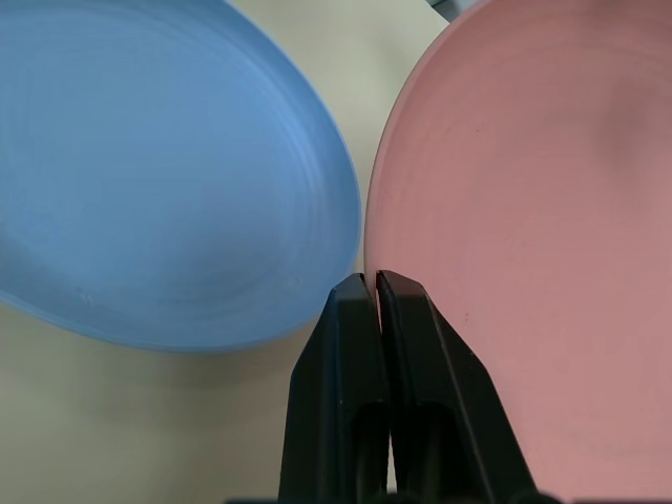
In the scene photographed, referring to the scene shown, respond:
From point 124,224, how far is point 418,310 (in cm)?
13.0

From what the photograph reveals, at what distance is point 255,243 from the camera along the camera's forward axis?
194 mm

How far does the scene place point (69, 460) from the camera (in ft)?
0.40

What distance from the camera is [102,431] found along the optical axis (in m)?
0.13

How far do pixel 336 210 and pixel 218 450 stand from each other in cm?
12.6

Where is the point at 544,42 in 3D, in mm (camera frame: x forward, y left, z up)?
(131, -68, 67)

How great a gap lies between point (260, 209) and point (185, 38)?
0.10 meters

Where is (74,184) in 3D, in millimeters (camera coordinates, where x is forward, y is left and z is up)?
(155, 97, 26)

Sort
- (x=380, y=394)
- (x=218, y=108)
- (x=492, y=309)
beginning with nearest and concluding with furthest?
(x=380, y=394) → (x=492, y=309) → (x=218, y=108)

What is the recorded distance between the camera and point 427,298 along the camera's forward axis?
0.265ft

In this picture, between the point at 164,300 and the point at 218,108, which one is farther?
the point at 218,108

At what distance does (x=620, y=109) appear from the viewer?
0.14m

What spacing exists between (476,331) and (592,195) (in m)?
0.07

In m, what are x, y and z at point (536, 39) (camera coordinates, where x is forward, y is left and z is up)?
(0.129, -0.064, 0.067)

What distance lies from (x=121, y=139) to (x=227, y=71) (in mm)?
75

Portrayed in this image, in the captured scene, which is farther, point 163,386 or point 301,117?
point 301,117

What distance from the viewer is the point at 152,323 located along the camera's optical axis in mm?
148

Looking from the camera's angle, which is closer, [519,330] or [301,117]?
[519,330]

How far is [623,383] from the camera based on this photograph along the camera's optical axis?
12.8cm

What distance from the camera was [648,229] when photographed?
0.466ft

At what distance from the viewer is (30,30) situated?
161mm

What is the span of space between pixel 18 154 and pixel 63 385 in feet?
0.28

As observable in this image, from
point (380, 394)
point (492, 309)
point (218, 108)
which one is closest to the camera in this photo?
point (380, 394)
